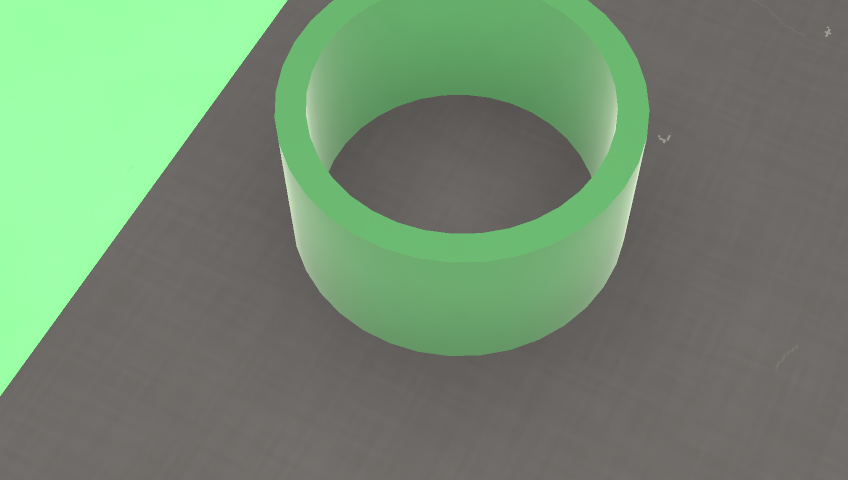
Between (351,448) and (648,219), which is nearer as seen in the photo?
(351,448)

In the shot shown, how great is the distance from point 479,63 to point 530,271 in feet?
0.28

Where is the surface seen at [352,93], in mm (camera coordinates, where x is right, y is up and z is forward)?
(-19, 40, 376)

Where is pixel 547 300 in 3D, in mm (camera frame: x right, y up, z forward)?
(30, -15, 341)

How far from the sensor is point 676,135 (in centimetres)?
39.0

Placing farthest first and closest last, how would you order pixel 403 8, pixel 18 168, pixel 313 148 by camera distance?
1. pixel 18 168
2. pixel 403 8
3. pixel 313 148

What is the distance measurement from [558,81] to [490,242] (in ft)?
0.25

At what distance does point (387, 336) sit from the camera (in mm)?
355

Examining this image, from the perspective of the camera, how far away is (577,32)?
35.2cm

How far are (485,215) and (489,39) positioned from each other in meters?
0.05

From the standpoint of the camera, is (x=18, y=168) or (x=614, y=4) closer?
(x=18, y=168)

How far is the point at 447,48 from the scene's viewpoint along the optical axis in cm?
38.0

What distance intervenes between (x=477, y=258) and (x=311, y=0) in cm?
13.6

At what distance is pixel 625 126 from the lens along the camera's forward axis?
0.33 meters

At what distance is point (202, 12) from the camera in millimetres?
417

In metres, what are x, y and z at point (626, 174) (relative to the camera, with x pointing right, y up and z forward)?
(0.048, 0.015, 0.326)

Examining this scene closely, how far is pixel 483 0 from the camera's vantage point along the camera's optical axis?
362mm

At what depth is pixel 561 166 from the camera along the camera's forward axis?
15.17 inches

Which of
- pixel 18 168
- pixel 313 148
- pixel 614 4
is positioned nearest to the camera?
pixel 313 148

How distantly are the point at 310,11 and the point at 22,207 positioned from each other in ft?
0.34

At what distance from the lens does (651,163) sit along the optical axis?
1.265 ft
